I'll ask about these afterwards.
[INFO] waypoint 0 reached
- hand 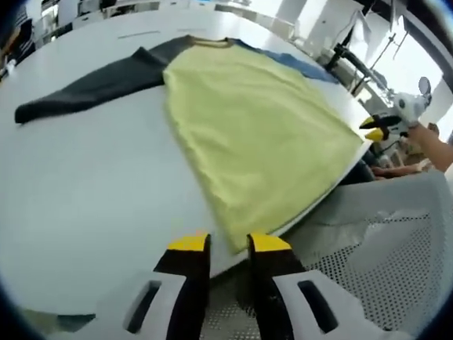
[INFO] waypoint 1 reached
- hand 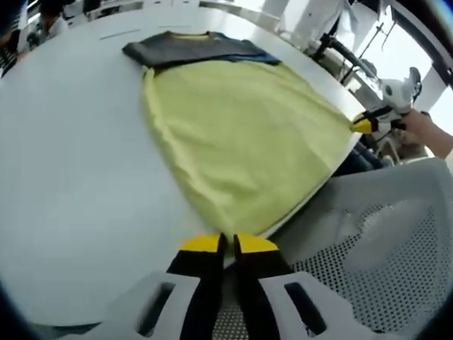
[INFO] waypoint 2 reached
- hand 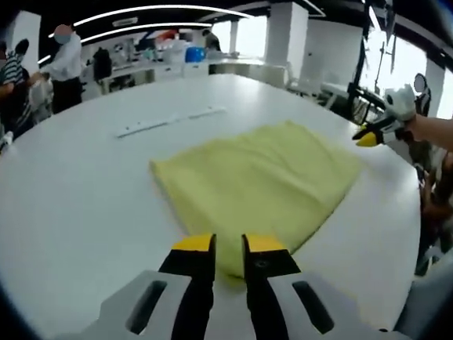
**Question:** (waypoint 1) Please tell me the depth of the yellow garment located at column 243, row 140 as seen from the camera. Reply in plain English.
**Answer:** The yellow garment located at column 243, row 140 sits 0.179 m from the camera.

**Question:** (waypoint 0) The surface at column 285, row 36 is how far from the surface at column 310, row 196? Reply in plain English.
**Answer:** The surface at column 285, row 36 lies at a distance from the surface at column 310, row 196 of about 3.543 m.

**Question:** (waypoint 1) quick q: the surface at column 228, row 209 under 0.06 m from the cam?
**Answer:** no

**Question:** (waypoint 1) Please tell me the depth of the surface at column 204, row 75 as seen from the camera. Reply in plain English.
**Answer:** The photo places the surface at column 204, row 75 at a depth of 0.221 m.

